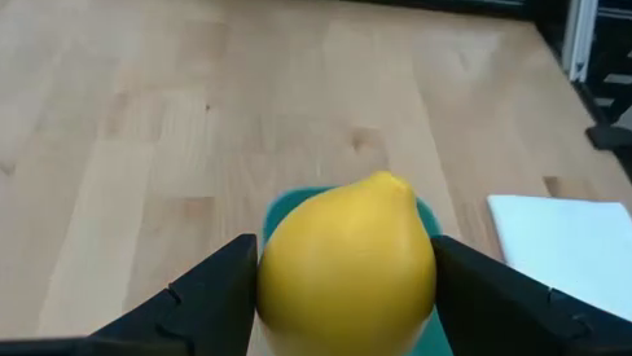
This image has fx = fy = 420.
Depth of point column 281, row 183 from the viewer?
0.326 m
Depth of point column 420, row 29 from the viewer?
0.487 m
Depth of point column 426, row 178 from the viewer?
0.352 m
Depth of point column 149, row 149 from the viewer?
0.325 m
